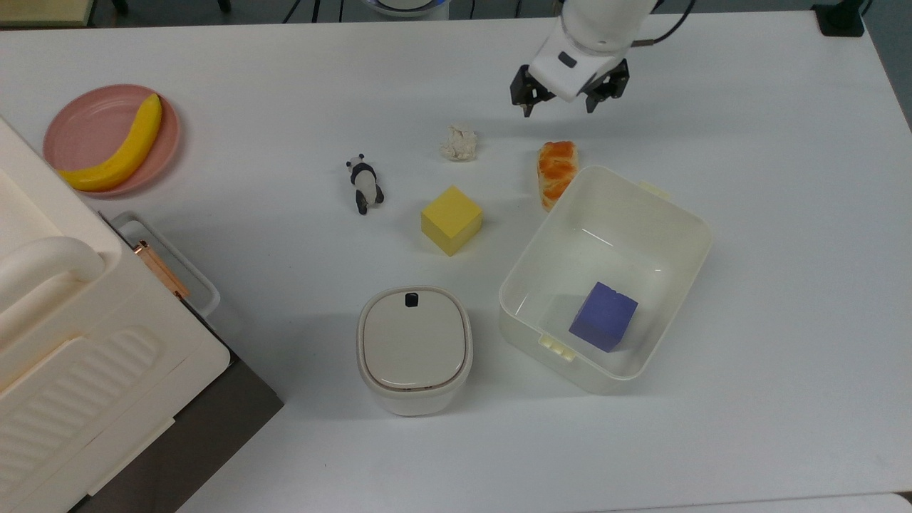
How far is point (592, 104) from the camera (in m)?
0.898
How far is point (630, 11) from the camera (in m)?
0.631
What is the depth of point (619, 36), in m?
0.680
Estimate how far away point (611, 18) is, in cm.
64.4
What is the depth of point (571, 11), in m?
0.688
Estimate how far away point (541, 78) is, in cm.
72.2
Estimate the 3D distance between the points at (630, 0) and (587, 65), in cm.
10.0
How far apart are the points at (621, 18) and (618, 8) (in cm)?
1.6
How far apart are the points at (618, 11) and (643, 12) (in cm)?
2.7
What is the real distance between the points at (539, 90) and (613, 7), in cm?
22.7
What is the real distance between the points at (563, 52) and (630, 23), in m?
0.083
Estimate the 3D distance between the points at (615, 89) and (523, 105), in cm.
12.5
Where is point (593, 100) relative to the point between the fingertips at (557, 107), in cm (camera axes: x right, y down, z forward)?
4.7, -0.4, -2.5
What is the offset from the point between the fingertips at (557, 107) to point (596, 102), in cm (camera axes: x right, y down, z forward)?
4.9, -0.1, -3.1
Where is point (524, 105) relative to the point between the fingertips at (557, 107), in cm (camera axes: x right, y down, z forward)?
-5.2, 0.4, -3.1
